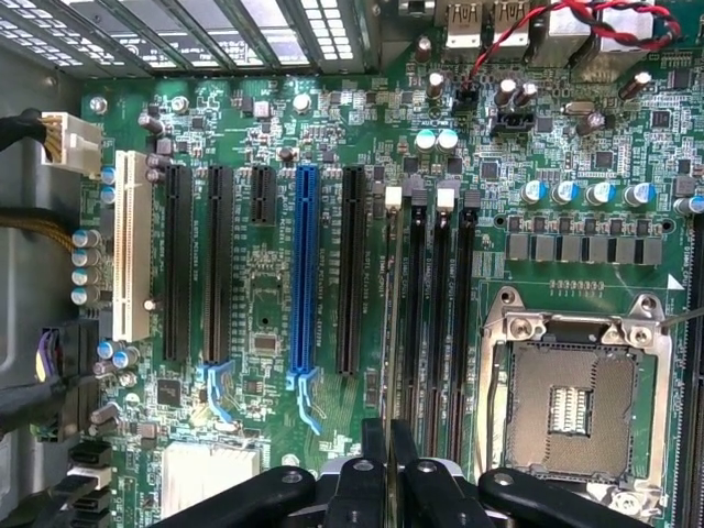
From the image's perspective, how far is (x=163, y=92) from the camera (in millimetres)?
203

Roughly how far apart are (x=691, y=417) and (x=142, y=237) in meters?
0.25

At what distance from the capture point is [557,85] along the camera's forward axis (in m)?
0.18

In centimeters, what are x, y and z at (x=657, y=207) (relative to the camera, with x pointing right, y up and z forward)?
(12.6, 2.6, 17.7)

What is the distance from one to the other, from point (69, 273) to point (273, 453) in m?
0.13

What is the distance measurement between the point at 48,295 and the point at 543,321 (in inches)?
8.84

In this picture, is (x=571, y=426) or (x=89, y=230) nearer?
(x=571, y=426)

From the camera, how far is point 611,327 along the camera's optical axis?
18.0 centimetres

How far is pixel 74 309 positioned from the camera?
213 mm

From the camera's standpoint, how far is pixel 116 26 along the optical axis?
16.1cm

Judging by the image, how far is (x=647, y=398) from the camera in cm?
18.0

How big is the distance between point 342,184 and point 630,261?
12.2 cm

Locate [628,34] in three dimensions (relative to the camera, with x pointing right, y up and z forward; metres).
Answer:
(0.094, 0.079, 0.145)

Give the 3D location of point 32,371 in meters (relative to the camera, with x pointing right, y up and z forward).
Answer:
(-0.145, -0.046, 0.195)

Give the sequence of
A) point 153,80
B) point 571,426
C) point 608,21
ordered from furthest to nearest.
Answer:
point 153,80 > point 571,426 > point 608,21

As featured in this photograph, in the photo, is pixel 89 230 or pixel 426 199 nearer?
pixel 426 199

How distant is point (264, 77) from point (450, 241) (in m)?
0.11

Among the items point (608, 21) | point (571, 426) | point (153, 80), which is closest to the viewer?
point (608, 21)

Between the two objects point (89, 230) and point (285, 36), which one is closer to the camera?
point (285, 36)

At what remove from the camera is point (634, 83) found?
0.548 ft

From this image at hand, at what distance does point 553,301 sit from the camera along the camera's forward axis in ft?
0.60

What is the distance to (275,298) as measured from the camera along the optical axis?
201mm

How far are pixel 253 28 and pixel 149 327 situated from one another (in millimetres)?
140
